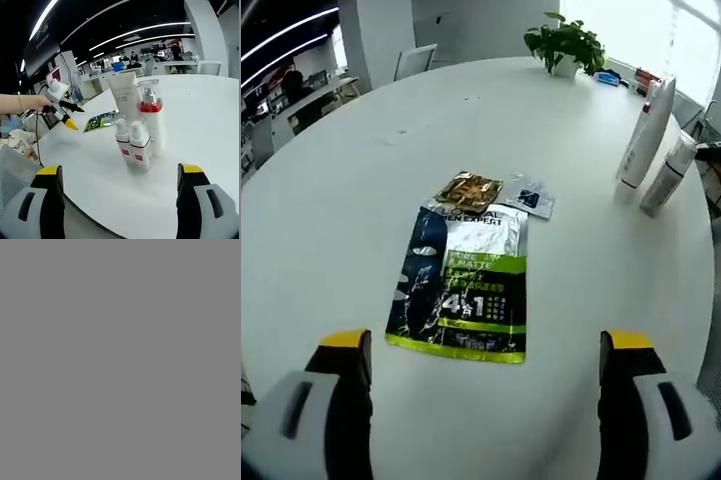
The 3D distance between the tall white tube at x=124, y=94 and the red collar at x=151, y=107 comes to 6 cm.
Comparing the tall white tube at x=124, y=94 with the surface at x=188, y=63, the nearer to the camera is the tall white tube at x=124, y=94.
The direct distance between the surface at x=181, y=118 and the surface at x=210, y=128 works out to 11 cm.
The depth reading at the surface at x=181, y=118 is 31 cm.
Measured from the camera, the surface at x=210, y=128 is 23 cm away.
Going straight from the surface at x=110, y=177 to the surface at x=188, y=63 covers 264 cm.
